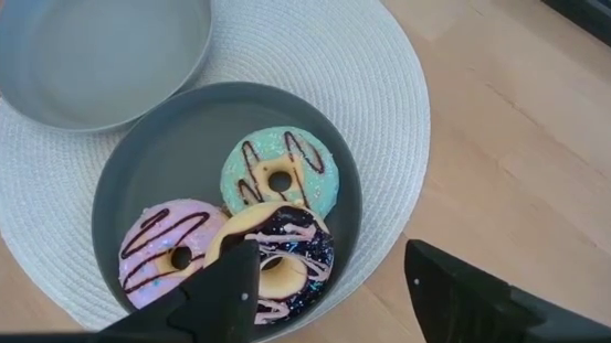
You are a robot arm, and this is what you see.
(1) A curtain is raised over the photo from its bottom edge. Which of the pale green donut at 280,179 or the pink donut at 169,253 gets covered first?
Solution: The pink donut.
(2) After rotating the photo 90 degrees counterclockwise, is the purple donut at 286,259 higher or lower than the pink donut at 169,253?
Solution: Higher.
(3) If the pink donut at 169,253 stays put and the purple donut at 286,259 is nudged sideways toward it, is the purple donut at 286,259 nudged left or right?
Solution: Left.
